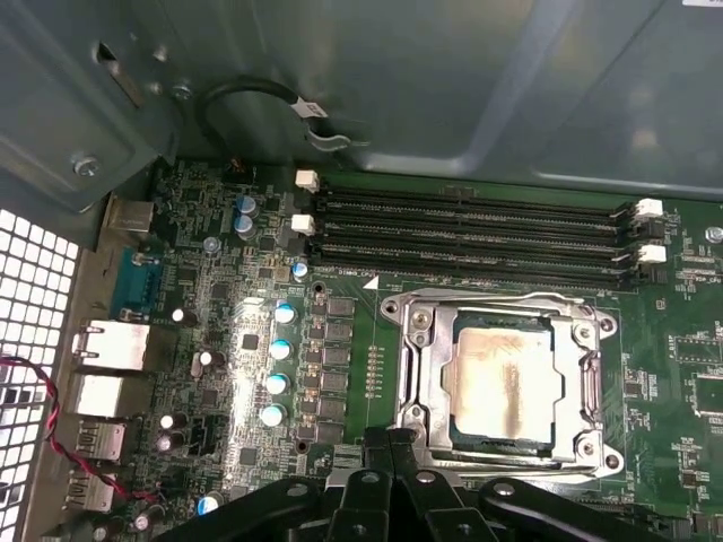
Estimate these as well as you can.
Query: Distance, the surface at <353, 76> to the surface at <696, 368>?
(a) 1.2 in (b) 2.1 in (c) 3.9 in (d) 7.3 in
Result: (d)
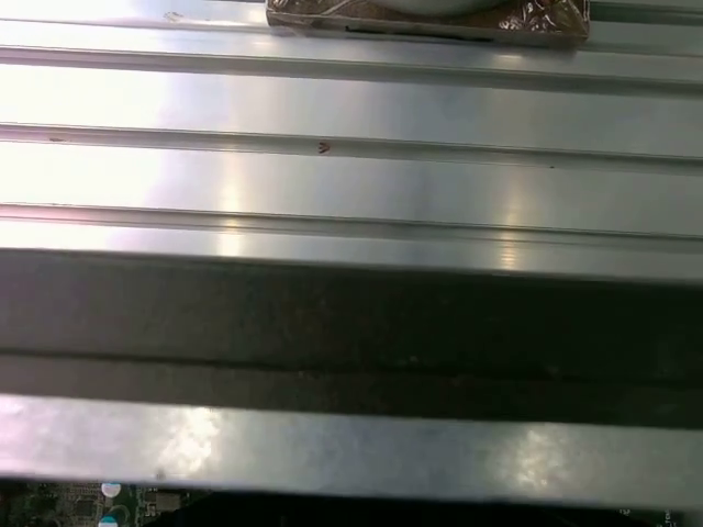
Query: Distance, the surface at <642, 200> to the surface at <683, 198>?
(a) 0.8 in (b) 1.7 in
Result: (a)
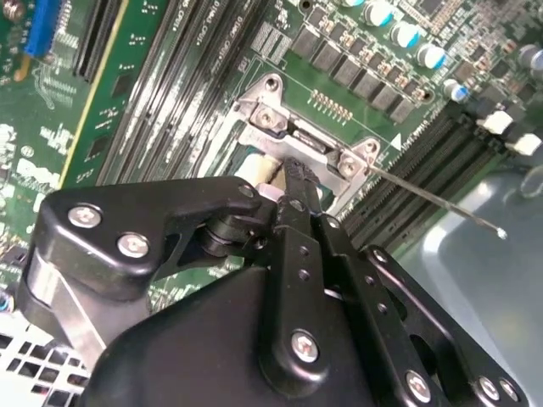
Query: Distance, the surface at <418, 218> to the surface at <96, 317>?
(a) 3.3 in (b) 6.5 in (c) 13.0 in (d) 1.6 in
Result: (b)
